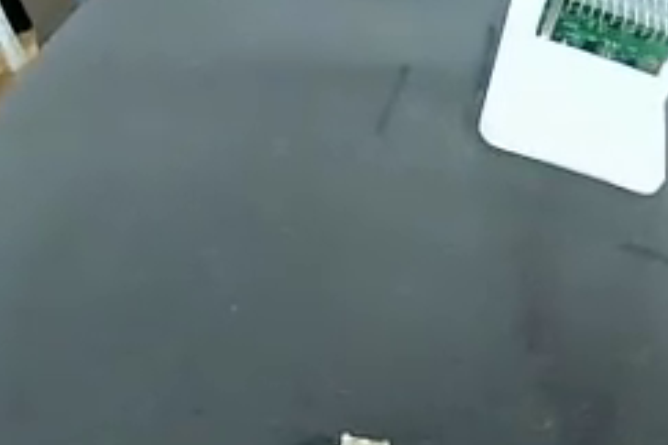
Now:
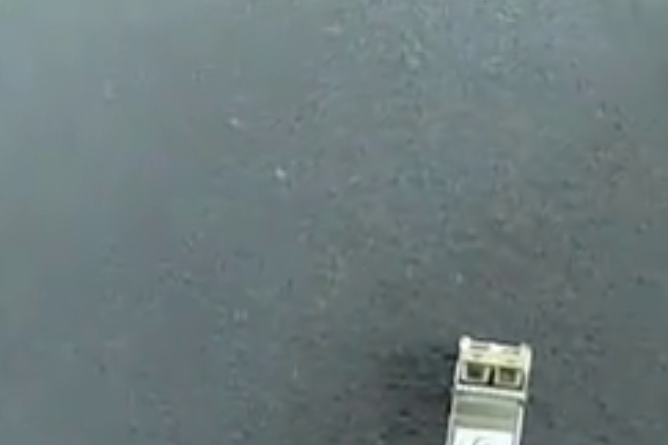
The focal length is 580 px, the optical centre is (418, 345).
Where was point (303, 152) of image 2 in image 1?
[249, 291]
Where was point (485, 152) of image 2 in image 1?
[376, 302]
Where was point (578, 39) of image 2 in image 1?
[458, 218]
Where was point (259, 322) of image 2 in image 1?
[207, 409]
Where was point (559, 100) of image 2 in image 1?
[436, 266]
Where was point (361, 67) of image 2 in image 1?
[296, 231]
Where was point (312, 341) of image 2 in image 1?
[242, 426]
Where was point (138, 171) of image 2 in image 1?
[128, 286]
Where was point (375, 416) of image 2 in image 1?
out of view
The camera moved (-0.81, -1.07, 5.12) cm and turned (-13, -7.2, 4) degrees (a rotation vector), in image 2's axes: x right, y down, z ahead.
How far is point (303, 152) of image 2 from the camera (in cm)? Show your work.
Match in image 1: (249, 291)
Lens distortion: too large to triangulate
Depth ≈ 12.6 cm
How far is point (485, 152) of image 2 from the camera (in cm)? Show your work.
Match in image 1: (376, 302)
Lens distortion: too large to triangulate
Depth ≈ 12.6 cm
